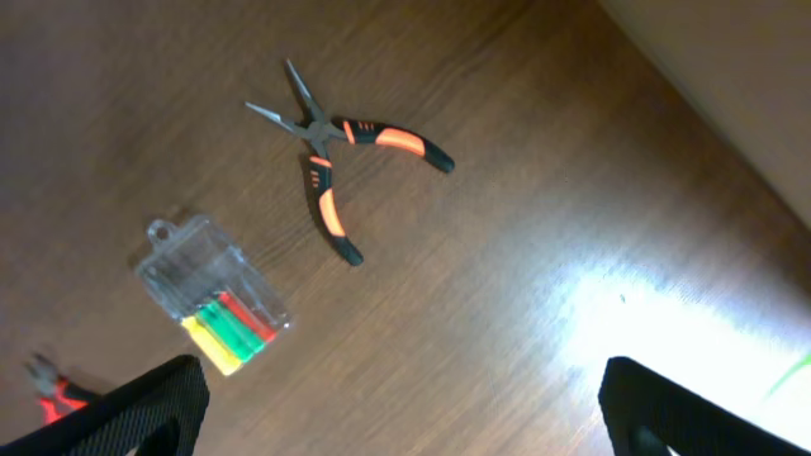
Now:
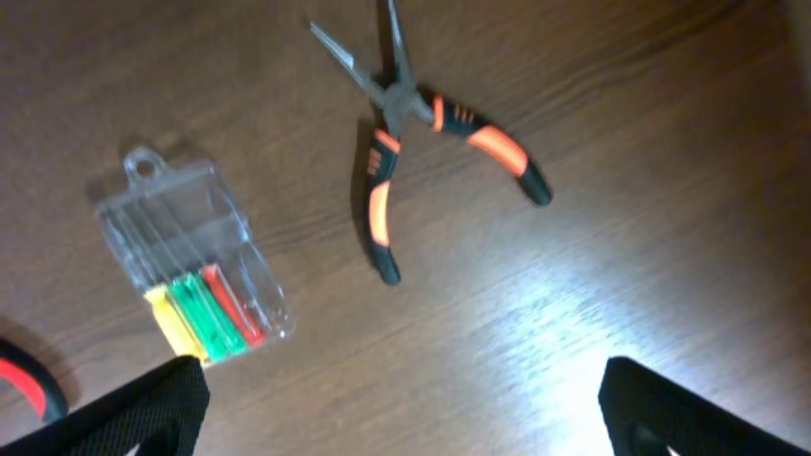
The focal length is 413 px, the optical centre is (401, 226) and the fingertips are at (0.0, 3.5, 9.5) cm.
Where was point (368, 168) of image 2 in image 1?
[313, 184]
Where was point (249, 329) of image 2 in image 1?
[262, 330]
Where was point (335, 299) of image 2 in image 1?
[322, 291]
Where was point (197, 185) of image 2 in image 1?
[199, 235]
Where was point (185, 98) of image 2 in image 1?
[179, 180]
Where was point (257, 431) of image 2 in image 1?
[296, 419]
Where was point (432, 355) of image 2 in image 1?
[412, 316]
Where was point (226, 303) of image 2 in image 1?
[241, 315]
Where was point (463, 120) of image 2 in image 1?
[367, 130]
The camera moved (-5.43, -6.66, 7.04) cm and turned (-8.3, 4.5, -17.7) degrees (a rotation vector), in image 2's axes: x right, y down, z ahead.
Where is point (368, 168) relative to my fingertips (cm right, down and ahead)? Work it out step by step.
In image 1: (313, 184)
Lens distortion: small
Corrected for the turn = (313, 184) rotated by (8.3, -4.5, 17.7) degrees = (303, 90)
Disparity in y = 90 - 168 = -78 px
Pixels from centre = 90 - 226 = -136 px
Depth = (focal length * move down - pixels from centre * move ahead) / disparity = (413 * (-6.66) - (-136) * 7.04) / (-78) = (-2750.58 - (-957.44)) / (-78) = -1793.14 / (-78) = 23.0 cm
Right of the camera = (x - centre x) * depth / focal length = (368 - 401) * 23.0 / 413 = -1.8 cm
Down from the camera = (y - centre y) * depth / focal length = (168 - 226) * 23.0 / 413 = -3.2 cm
From the fingertips = (right, down, depth) - fingertips = (-1.8, -3.2, 23.0) - (0.0, 3.5, 9.5) = (-1.8, -6.7, 13.5) cm
Between the fingers? no
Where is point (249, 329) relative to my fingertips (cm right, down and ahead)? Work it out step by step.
In image 1: (262, 330)
Lens distortion: small
Corrected for the turn = (262, 330) rotated by (8.3, -4.5, 17.7) degrees = (212, 219)
Disparity in y = 219 - 329 = -110 px
Pixels from centre = 219 - 226 = -7 px
Depth = (focal length * move down - pixels from centre * move ahead) / disparity = (413 * (-6.66) - (-7) * 7.04) / (-110) = (-2750.58 - (-49.28)) / (-110) = -2701.3 / (-110) = 24.6 cm
Right of the camera = (x - centre x) * depth / focal length = (249 - 401) * 24.6 / 413 = -9.1 cm
Down from the camera = (y - centre y) * depth / focal length = (329 - 226) * 24.6 / 413 = 6.1 cm
From the fingertips = (right, down, depth) - fingertips = (-9.1, 6.1, 24.6) - (0.0, 3.5, 9.5) = (-9.1, 2.6, 15.1) cm
Between the fingers? no
